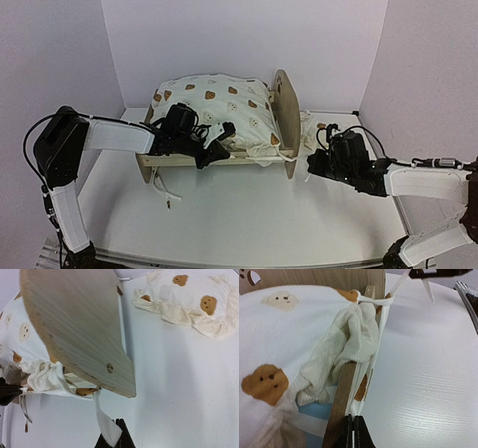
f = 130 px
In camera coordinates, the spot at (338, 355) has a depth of 12cm.
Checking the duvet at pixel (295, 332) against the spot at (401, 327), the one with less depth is the duvet at pixel (295, 332).
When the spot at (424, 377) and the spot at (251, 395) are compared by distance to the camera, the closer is the spot at (251, 395).
